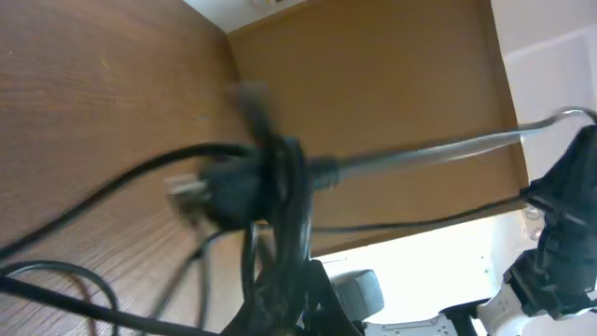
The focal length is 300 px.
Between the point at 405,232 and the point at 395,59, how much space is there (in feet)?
1.930

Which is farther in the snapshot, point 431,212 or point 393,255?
point 393,255

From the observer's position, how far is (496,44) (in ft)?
2.969

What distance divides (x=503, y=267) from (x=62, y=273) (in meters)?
3.322

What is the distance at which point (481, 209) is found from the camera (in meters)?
1.013

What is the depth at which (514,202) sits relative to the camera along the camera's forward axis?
99.2 cm

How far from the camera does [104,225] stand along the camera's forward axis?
0.279 meters

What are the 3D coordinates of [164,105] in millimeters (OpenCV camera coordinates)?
(-202, -94, 453)

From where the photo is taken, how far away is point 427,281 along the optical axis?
9.376ft

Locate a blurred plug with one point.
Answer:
(229,189)

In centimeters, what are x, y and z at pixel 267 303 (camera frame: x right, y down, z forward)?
(-0.7, 2.9, 6.6)

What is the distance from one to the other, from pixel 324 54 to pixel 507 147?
2.164 ft

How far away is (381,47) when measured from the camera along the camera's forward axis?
37.72 inches

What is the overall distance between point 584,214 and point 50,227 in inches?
19.92

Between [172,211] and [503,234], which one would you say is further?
[503,234]

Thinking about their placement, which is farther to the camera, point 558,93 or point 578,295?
point 558,93

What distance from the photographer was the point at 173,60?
53.0 cm

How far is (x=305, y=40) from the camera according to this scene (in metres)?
0.988
